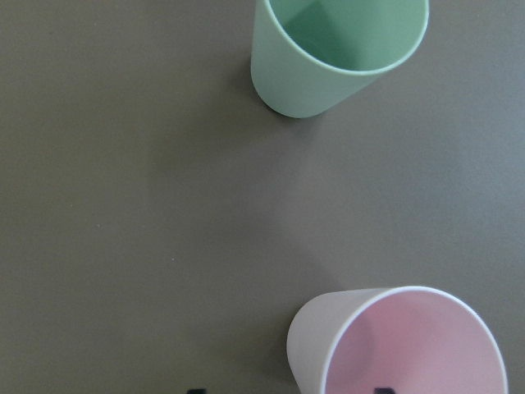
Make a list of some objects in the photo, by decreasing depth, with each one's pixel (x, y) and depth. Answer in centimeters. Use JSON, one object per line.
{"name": "pink cup", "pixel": [299, 355], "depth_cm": 18.5}
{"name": "light green cup", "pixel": [308, 57], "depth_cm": 15.3}

